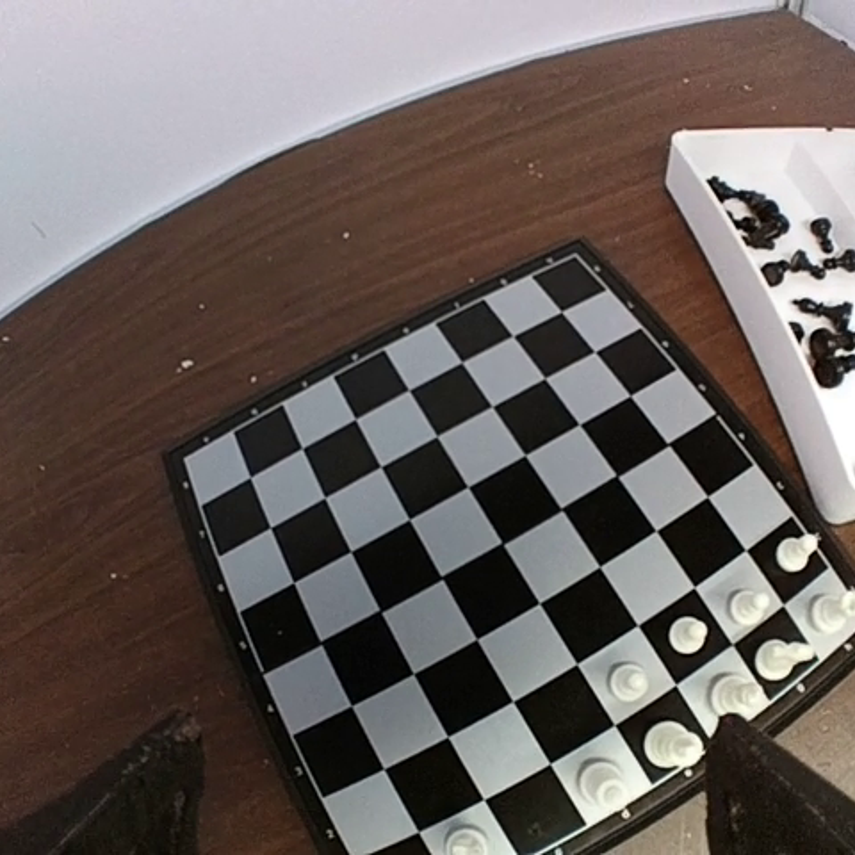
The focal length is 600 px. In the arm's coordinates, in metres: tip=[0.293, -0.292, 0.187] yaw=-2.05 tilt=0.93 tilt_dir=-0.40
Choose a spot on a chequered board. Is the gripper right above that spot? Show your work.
Chequered board: at (476, 515)
Spot straight below the gripper: (497, 749)
Gap right in the image ≈ -0.008 m
Gap up in the image ≈ 0.106 m
Image right, in the arm's axes = (cos(yaw), sin(yaw)) = (cos(-2.05), sin(-2.05)) = (-0.461, -0.887)
Image up, in the arm's axes = (-sin(yaw), cos(yaw)) = (0.887, -0.461)
Move = gap right × image right + gap up × image up = -0.008 × (-0.461, -0.887) + 0.106 × (0.887, -0.461) = (0.098, -0.042) m
Target = tip + move = (0.293, -0.292) + (0.098, -0.042) = (0.391, -0.334) m
Length of the move = √(0.098² + (-0.042)²) = 0.107 m
Lined up (within 0.02 m)? 0.107 ≥ 0.02, so no
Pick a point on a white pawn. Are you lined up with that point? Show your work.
White pawn: at (777, 658)
Spot straight below the gripper: (497, 749)
Gap right in the image ≈ 0.123 m
Gap up in the image ≈ 0.028 m
Image right, in the arm's axes = (cos(yaw), sin(yaw)) = (cos(-2.05), sin(-2.05)) = (-0.461, -0.887)
Image up, in the arm's axes = (-sin(yaw), cos(yaw)) = (0.887, -0.461)
Move = gap right × image right + gap up × image up = 0.123 × (-0.461, -0.887) + 0.028 × (0.887, -0.461) = (-0.032, -0.122) m
Target = tip + move = (0.293, -0.292) + (-0.032, -0.122) = (0.261, -0.414) m
Length of the move = √((-0.032)² + (-0.122)²) = 0.126 m
Lined up (within 0.02 m)? 0.126 ≥ 0.02, so no
